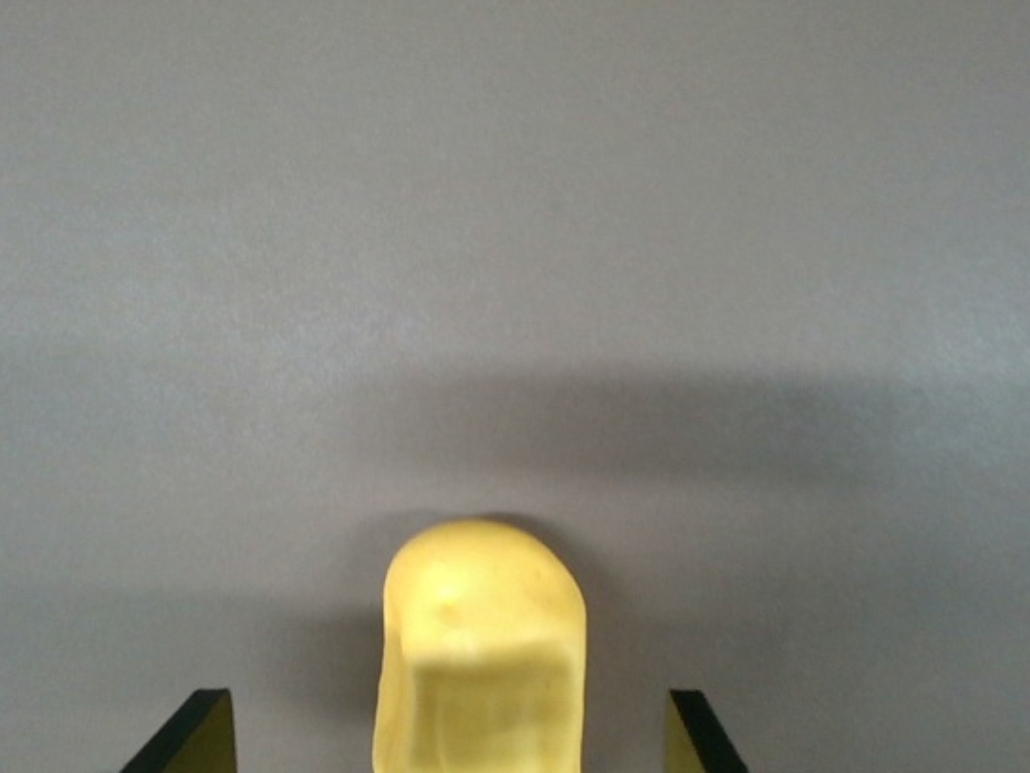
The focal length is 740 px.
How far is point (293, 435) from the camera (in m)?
0.209
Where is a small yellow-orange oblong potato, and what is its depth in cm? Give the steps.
Location: (480, 688)
Endpoints: (379, 695), (583, 704)
Span in the image = √((583 - 379)² + (704 - 695)²) = 204 px
Real span ≈ 5.1 cm
Depth = focal length · real span / span in the image = 740 · 5.1 / 204 = 18.5 cm
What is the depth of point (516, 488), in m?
0.209
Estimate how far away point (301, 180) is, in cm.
20.2
